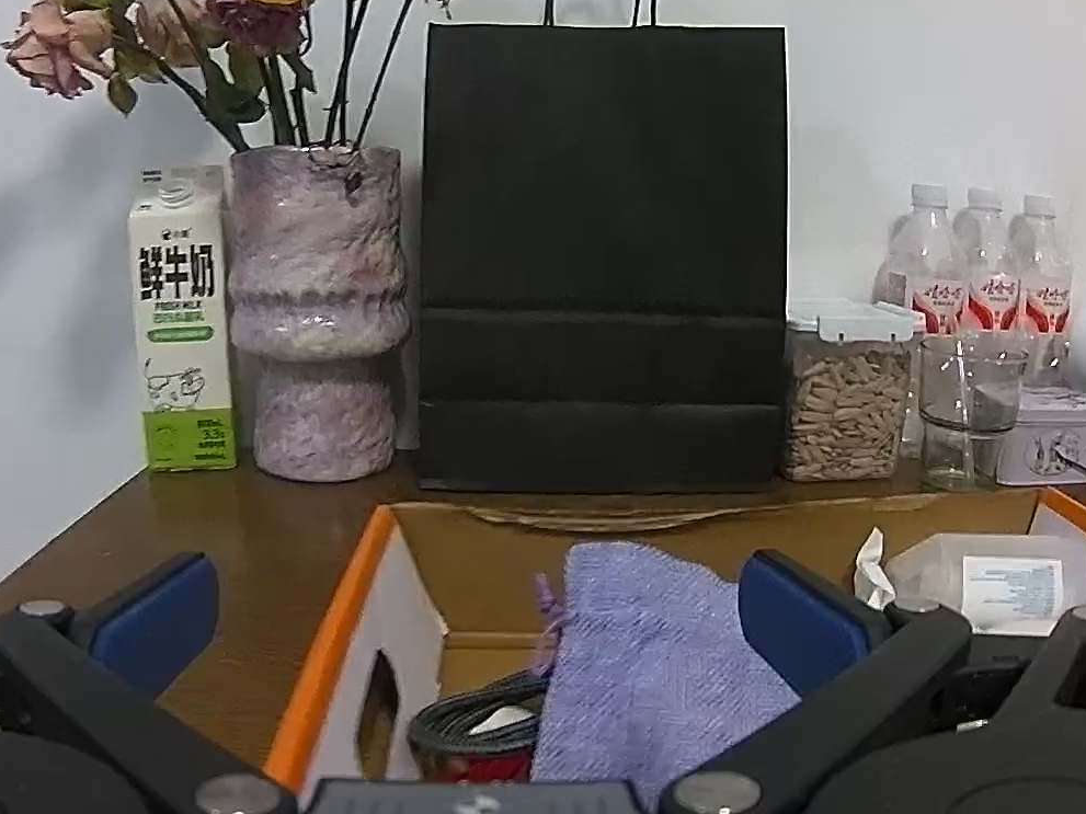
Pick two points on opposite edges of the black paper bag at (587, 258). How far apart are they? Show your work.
Actual size ≈ 25.5 cm
Endpoints: (418, 258), (787, 258)
Size in pixels = 787 − 418 = 369 px
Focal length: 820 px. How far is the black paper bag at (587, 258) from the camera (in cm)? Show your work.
Depth = focal length × actual size ÷ size in pixels = 820 × 25.5 ÷ 369 = 56.7 cm
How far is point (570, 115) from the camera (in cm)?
54.0
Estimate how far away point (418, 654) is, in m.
0.317
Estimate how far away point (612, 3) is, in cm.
62.1
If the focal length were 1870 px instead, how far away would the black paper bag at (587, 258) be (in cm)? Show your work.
Depth = focal length × actual size ÷ size in pixels = 1870 × 25.5 ÷ 369 = 129.2 cm
